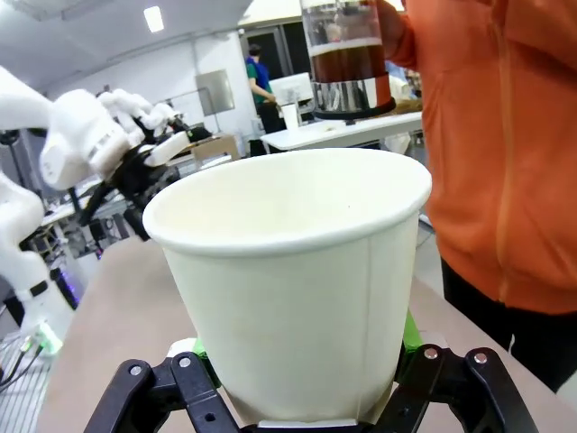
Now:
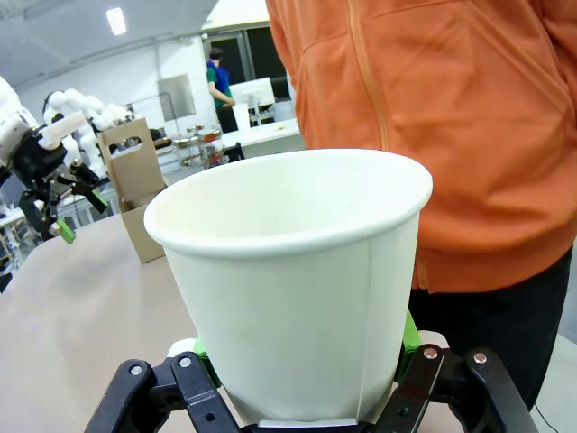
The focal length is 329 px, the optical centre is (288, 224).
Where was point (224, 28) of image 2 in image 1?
[260, 23]
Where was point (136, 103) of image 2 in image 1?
[175, 98]
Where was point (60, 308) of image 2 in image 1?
[159, 309]
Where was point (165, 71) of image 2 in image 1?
[203, 67]
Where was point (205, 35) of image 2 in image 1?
[241, 30]
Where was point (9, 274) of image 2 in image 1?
[57, 269]
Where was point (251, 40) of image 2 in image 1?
[287, 34]
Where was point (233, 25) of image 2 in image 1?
[269, 20]
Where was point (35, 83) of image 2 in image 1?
[73, 80]
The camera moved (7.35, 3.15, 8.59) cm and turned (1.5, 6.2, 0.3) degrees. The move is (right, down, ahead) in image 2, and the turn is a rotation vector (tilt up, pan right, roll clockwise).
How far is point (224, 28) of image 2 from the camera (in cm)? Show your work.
Match in image 1: (260, 23)
Lens distortion: too large to triangulate
Depth ≈ 538.6 cm
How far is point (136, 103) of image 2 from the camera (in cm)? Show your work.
Match in image 1: (175, 98)
Lens distortion: too large to triangulate
Depth ≈ 537.6 cm
